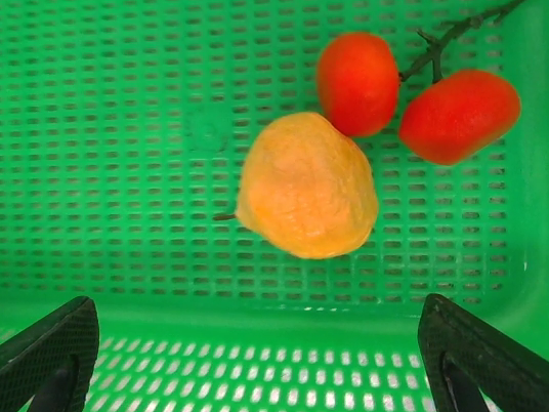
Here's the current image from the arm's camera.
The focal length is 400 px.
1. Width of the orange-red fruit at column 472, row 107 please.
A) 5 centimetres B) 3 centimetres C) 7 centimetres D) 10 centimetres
B) 3 centimetres
